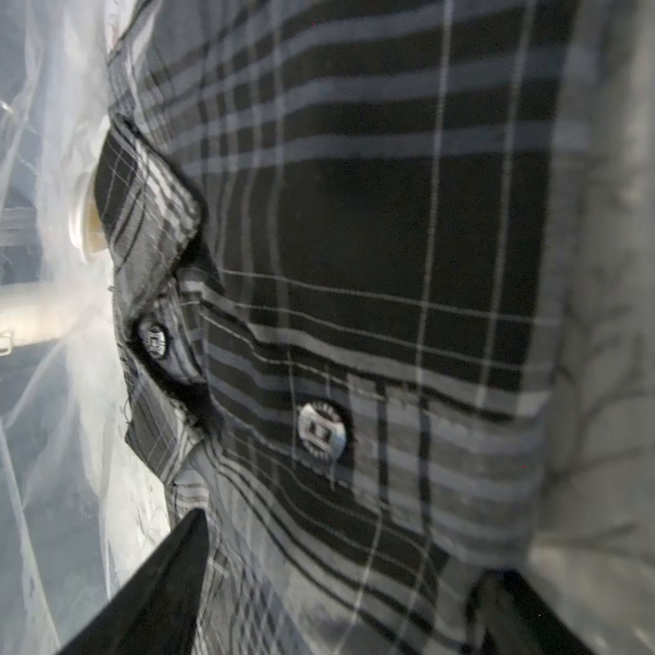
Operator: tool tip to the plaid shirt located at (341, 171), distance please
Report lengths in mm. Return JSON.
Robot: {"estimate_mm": 82}
